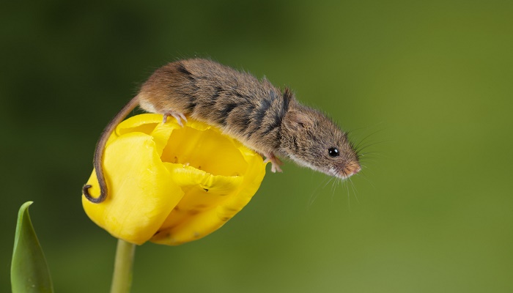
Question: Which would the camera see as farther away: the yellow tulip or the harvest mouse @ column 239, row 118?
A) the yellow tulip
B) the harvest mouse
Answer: B)

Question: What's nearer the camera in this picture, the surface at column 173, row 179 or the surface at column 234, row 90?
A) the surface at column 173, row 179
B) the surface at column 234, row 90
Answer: A)

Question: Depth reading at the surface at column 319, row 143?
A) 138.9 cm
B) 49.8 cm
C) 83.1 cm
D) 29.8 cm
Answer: D)

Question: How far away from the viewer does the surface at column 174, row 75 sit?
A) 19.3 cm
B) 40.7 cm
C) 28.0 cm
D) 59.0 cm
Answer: C)

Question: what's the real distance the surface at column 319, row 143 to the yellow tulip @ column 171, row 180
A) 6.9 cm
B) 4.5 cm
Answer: A)

